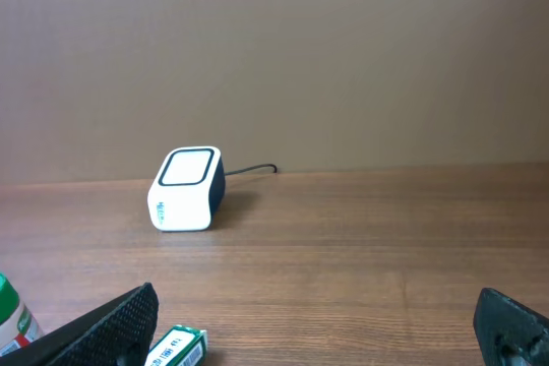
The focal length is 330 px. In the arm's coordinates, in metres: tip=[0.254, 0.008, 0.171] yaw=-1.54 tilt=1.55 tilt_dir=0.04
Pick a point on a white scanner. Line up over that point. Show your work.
White scanner: pixel (185, 190)
Spot straight below the gripper: below the picture
Offset right in the picture ≈ -0.193 m
Offset up in the picture ≈ 0.334 m
Picture right, in the arm's axes = (cos(yaw), sin(yaw)) = (cos(-1.54), sin(-1.54)) = (0.031, -1.000)
Picture up, in the arm's axes = (-sin(yaw), cos(yaw)) = (1.000, 0.031)
Move = offset right · picture right + offset up · picture up = -0.193 · (0.031, -1.000) + 0.334 · (1.000, 0.031) = (0.328, 0.203) m
Target = tip + move = (0.254, 0.008) + (0.328, 0.203) = (0.582, 0.211) m
Distance to move = √(0.328² + 0.203²) = 0.386 m
Already lined up (within 0.02 m)? 0.386 ≥ 0.02, so no
